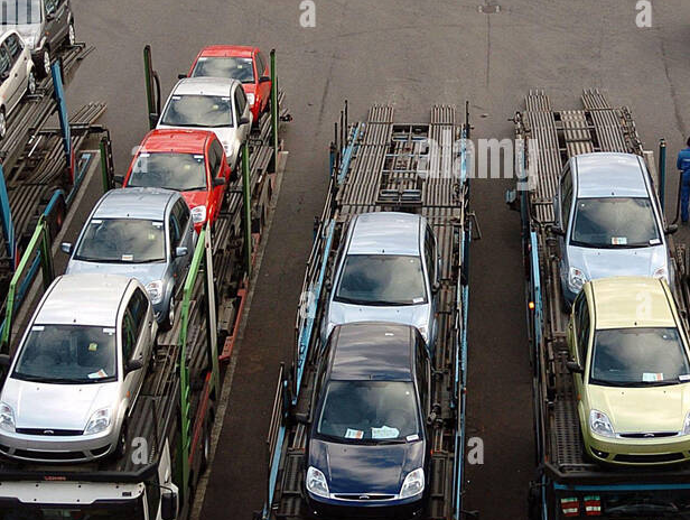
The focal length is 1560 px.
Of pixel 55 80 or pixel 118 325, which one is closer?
pixel 118 325

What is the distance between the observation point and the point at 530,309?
66.6 ft

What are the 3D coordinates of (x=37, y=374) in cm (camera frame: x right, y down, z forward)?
(-314, 117, 1631)

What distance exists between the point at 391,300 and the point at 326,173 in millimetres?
7897

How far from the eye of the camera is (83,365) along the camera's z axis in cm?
1648

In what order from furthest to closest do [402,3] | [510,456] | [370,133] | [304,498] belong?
[402,3] → [370,133] → [510,456] → [304,498]

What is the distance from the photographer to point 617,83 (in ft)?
93.7

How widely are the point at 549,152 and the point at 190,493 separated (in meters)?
8.37

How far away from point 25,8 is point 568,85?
10024 mm

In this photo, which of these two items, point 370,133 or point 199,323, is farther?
point 370,133

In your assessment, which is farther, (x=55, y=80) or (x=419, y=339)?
(x=55, y=80)

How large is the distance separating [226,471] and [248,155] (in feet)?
19.0

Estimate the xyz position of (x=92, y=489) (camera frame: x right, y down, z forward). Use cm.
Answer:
(-239, 218, 1514)

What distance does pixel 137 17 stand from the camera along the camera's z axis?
32264mm

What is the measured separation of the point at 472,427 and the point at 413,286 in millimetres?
2027

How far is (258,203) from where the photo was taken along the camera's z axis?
2436 cm

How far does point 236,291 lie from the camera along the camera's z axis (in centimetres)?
2177

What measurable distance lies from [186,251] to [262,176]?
430 cm

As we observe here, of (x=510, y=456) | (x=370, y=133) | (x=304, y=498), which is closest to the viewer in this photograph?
(x=304, y=498)

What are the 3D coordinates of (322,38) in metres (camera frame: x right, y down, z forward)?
(-0.46, -4.43, 31.14)

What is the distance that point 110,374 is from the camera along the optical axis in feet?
53.9

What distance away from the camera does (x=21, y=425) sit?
15621mm

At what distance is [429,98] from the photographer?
2808cm
